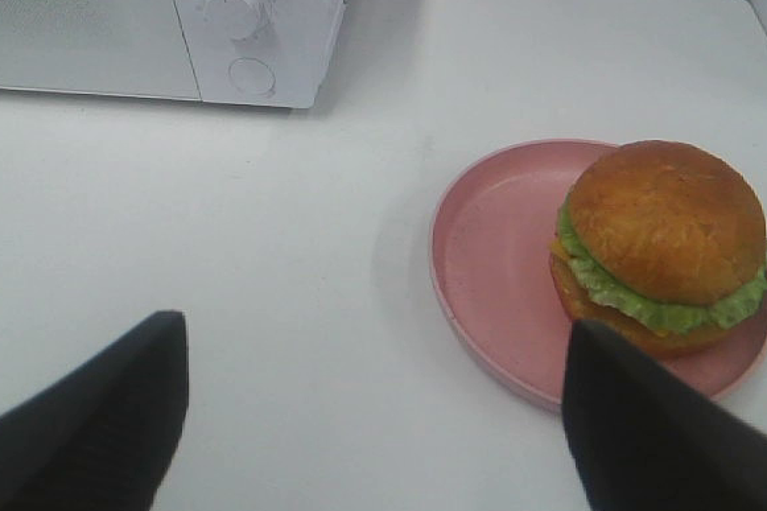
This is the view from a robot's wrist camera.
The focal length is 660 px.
- In a top-bottom mirrored copy of this photo, which side shows the burger at (663, 246), left or right?
- right
- Would turning the camera right swing it away from or toward the burger at (663, 246)?
- toward
